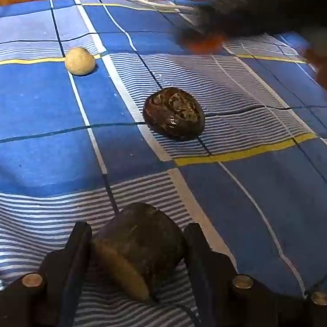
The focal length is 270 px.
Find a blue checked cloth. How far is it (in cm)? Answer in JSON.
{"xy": [15, 115], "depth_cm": 18.3}
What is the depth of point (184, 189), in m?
0.160
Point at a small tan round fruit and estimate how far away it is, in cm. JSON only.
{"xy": [79, 60], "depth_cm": 22.0}
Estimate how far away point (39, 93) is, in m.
0.206
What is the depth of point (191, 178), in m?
0.167
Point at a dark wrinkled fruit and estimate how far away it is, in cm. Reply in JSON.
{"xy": [173, 114], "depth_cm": 18.0}
